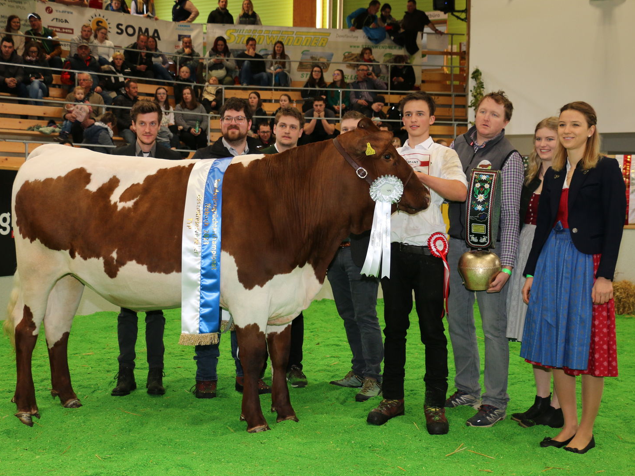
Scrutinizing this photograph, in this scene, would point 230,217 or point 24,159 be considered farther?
point 24,159

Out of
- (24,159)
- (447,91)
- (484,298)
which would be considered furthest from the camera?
(447,91)

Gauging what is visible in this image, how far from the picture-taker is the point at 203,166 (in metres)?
3.81

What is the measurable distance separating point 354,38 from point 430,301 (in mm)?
12826

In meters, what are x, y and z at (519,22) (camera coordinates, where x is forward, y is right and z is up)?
(11.61, 3.78, 4.04)

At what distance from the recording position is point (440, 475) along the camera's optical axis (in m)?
3.12

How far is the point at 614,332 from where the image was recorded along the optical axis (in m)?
3.37

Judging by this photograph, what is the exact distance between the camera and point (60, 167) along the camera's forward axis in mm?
3993

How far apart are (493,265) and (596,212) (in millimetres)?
638

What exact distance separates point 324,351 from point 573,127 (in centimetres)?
332

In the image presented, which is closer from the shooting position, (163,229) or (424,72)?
(163,229)

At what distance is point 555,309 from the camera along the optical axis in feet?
11.4

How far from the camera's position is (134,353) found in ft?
14.9

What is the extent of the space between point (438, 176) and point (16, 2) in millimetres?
11928

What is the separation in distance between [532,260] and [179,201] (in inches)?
83.6

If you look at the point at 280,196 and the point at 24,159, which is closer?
the point at 280,196

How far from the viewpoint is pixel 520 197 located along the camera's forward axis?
3.93 metres

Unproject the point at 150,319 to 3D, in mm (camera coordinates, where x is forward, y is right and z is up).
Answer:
(4646, -1253, -613)

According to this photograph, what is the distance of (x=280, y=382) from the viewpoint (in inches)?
155

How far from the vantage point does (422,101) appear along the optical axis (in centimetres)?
379

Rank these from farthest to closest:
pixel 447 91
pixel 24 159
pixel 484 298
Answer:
pixel 447 91, pixel 24 159, pixel 484 298

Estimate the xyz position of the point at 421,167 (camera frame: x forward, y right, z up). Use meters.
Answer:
(3.84, 0.64, 0.44)

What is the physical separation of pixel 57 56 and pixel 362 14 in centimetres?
786
